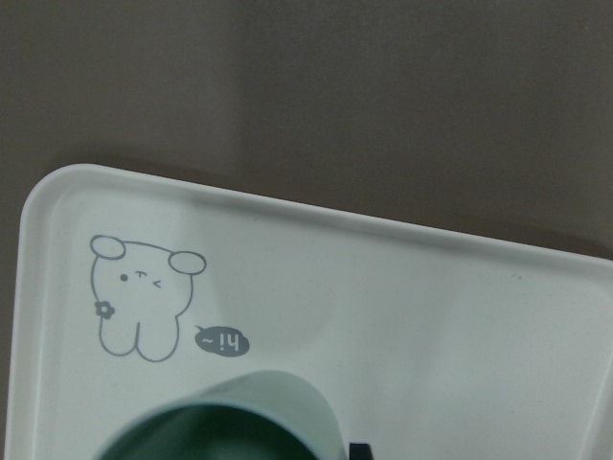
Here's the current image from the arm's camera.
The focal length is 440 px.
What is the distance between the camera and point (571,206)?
21.3 centimetres
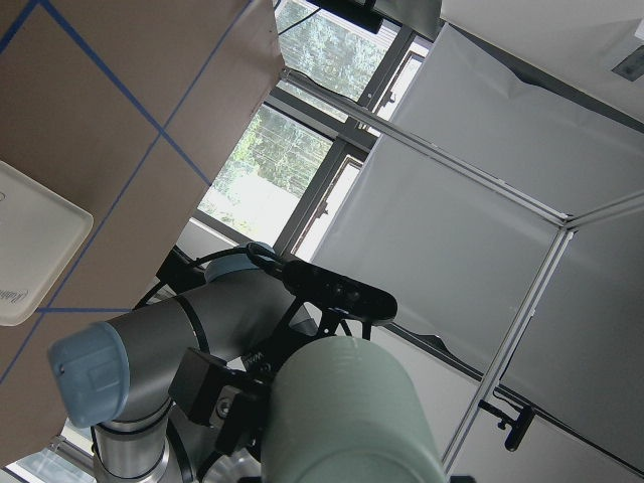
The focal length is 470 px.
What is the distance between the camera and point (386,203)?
261.0 centimetres
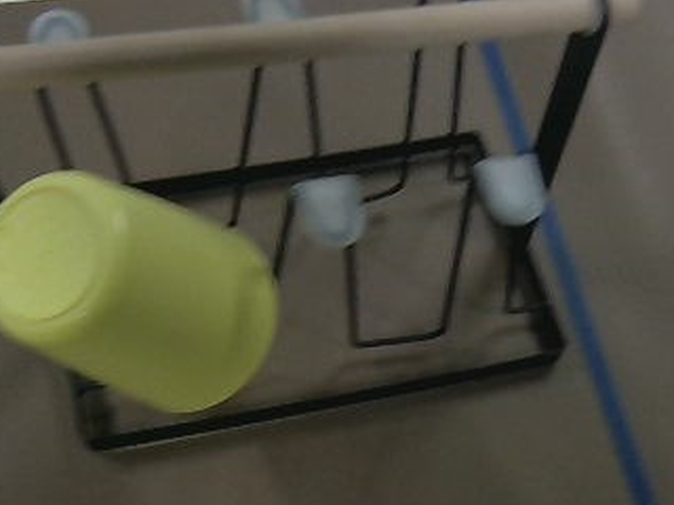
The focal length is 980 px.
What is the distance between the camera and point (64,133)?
52.4 centimetres
